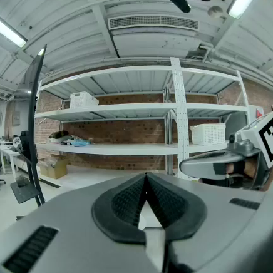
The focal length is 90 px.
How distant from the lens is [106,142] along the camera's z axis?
155.6 centimetres

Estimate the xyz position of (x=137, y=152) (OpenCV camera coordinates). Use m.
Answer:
(0.007, 0.142, 0.836)

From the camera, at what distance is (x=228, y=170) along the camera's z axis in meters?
0.105

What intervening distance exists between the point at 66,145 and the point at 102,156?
643 mm

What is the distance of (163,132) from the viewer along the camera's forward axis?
57.33 inches

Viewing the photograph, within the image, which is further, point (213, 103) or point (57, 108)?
point (57, 108)

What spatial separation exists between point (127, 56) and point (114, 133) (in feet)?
4.492

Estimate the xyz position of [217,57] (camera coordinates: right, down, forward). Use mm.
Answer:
(1445, -1423, 1002)

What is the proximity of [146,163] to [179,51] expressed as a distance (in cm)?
197.4

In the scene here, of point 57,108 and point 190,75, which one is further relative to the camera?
point 57,108

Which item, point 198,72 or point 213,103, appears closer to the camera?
point 198,72

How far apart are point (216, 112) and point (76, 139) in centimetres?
187.5

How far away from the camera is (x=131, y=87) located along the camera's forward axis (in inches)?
51.16

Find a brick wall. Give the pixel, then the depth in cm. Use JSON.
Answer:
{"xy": [122, 130], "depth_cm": 152.4}

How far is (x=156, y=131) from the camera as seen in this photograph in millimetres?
1467

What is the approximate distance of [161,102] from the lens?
1.436 metres

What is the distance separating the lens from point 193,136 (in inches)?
38.30

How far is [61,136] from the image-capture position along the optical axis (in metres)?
1.363
